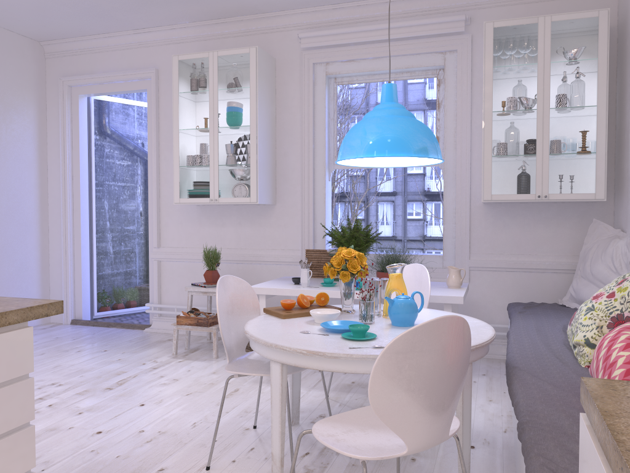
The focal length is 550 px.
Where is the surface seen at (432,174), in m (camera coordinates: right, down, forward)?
(1.68, -0.88, 7.78)

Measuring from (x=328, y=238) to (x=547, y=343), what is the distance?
8.10ft

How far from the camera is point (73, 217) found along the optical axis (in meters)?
5.73

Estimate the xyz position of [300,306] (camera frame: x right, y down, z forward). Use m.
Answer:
(-0.07, 0.36, 2.81)

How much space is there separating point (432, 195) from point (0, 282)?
5.44 metres

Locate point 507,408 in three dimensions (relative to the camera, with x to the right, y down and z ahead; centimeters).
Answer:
(113, 101, 321)

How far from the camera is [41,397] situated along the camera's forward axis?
3.41 m

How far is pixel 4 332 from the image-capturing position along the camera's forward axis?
1.66 m

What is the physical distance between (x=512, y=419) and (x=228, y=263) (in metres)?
2.97

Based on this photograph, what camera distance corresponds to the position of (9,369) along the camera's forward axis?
167cm

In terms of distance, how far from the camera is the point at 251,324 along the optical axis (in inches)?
99.8

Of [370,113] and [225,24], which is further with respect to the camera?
[225,24]

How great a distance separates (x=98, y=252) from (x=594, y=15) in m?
5.10

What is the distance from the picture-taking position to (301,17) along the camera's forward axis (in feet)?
15.7

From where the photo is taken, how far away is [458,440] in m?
1.80

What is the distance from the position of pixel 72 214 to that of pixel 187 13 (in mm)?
2408

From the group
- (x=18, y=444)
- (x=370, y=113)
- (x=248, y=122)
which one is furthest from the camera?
(x=248, y=122)

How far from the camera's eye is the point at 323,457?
2562 mm

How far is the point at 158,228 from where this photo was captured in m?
5.33

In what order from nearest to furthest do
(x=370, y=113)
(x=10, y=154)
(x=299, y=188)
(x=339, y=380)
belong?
1. (x=370, y=113)
2. (x=339, y=380)
3. (x=299, y=188)
4. (x=10, y=154)

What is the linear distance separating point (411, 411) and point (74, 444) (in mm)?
1935

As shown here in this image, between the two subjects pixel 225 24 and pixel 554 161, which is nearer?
pixel 554 161

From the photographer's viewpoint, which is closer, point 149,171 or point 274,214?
point 274,214
